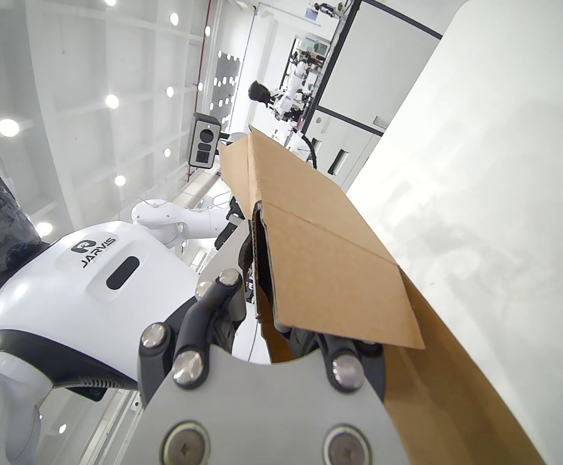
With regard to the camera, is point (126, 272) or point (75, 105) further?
point (75, 105)

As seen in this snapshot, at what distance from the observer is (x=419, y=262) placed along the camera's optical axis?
33.5 cm

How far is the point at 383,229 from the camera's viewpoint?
18.30 inches

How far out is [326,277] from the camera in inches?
3.26

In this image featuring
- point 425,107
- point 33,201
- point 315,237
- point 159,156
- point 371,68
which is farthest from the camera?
point 159,156

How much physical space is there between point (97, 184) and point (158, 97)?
2.259 metres

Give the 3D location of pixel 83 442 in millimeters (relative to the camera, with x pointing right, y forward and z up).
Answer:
(-3456, 3479, -3973)

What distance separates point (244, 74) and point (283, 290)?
681.2 cm

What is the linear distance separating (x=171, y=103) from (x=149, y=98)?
0.716 meters

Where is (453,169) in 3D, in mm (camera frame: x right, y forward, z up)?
(300, 325, 96)

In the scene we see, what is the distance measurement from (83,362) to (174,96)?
19.909 feet

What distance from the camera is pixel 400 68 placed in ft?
2.219

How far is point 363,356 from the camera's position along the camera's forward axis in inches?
2.68

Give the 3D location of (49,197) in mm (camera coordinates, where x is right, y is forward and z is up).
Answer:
(-3545, 3238, 499)

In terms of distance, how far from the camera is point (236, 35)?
5.117m

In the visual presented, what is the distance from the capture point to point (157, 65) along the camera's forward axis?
4.163m

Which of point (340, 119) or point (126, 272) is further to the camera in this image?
point (340, 119)

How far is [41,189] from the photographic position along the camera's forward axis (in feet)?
10.438

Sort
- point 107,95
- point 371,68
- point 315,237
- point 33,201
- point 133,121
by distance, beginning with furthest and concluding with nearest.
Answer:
point 133,121
point 107,95
point 33,201
point 371,68
point 315,237

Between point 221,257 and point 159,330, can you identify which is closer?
point 159,330

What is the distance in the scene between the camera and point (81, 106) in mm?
3145

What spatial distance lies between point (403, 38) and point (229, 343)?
96.5 centimetres

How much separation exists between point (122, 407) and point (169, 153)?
563.3 cm
